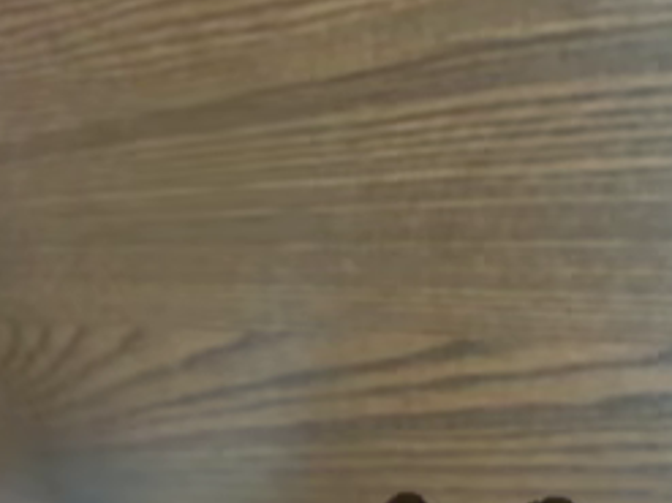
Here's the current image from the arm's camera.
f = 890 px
What distance is the spot at pixel 175,63 from the camera at (mm)? Format: JSON
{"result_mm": 321}
Report the depth difference of the spot at pixel 466,384 with respect to the spot at pixel 548,120. (Unit: mm) Format: JSON
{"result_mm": 61}
Straight-line distance, the spot at pixel 627,330 to the spot at pixel 548,120 (mm)? Format: JSON
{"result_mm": 64}
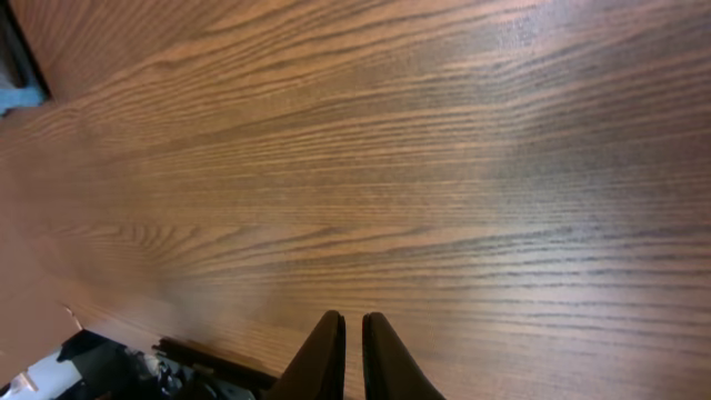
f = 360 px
What distance is the spot at pixel 108,147 from the camera at (mm)? Format: JSON
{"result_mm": 408}
Report the depth difference of the spot at pixel 98,158 with respect to the spot at pixel 73,31. (Unit: mm) Format: JSON
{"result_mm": 82}
Straight-line distance, the spot at pixel 108,147 to the spot at pixel 77,226 (mm)? Format: JSON
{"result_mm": 245}
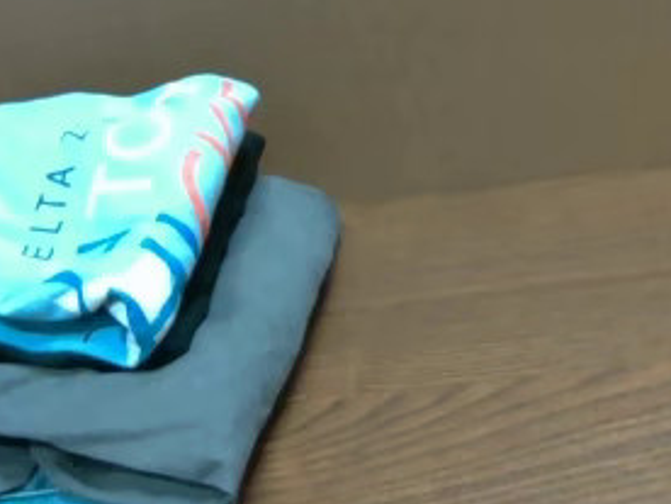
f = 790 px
What distance is the spot at pixel 361,273 from the camera at (mm)? Format: JSON
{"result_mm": 522}
Report the depth difference of the spot at pixel 511,298 with respect to the spot at pixel 412,478. (Unit: mm) Format: JSON
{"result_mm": 116}
Straight-line distance, the spot at pixel 361,273 to the spot at pixel 421,256 (mm)? Format: JSON
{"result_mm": 43}
